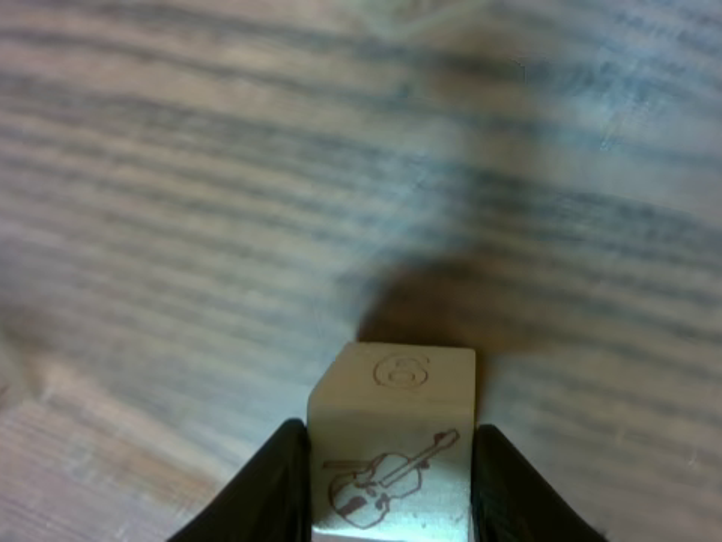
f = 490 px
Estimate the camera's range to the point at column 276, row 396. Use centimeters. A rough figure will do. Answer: 13
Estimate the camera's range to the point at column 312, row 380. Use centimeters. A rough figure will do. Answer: 13
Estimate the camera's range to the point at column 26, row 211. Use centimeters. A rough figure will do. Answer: 13
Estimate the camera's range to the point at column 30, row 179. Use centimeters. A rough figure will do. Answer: 13
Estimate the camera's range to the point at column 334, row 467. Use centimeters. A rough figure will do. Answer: 9
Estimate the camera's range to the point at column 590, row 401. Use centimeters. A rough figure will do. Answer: 11
